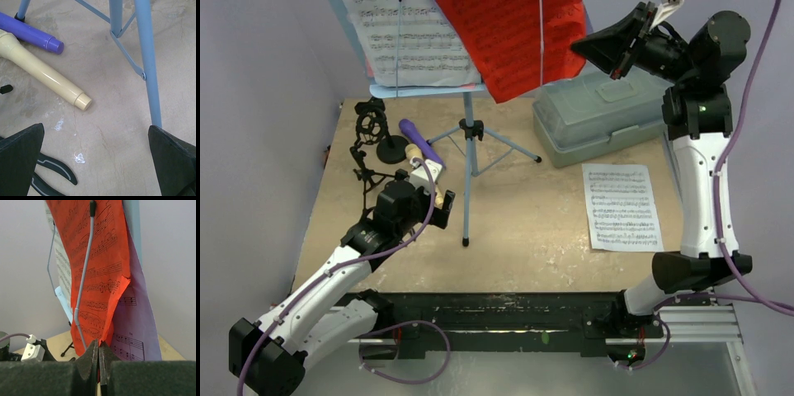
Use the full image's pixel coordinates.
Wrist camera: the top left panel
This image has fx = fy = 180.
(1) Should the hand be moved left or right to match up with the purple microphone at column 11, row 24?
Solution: Pretty sure it's left.
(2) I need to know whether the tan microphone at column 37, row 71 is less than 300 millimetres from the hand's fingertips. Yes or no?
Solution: Yes.
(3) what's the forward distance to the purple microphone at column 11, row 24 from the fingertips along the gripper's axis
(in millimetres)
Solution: The purple microphone at column 11, row 24: 254 millimetres.
